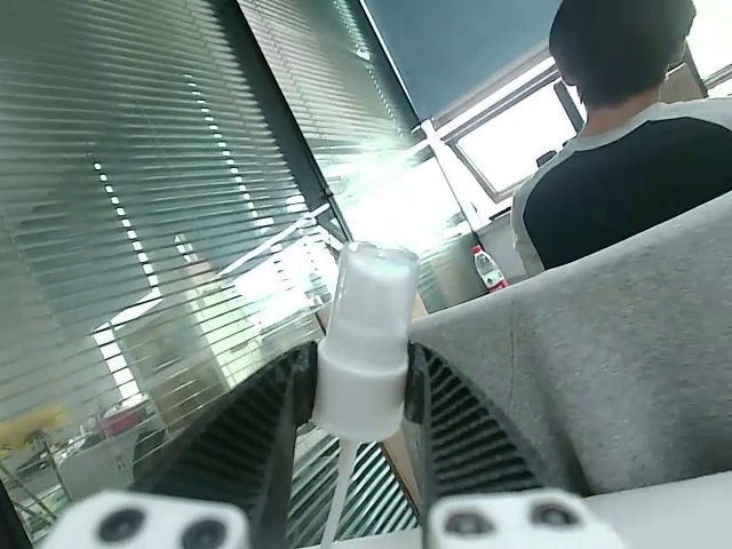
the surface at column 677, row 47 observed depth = 28.3 inches
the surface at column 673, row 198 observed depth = 26.8 inches
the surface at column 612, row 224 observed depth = 28.7 inches
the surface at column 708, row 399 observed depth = 17.6 inches
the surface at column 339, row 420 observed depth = 5.1 inches
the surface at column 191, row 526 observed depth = 2.8 inches
